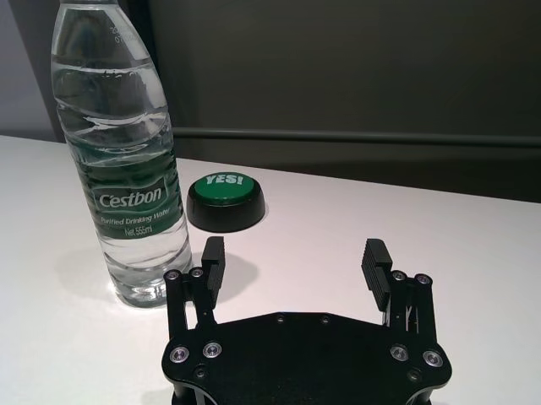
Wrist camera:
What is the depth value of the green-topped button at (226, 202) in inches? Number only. 13.3
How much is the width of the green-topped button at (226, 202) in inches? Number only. 3.3
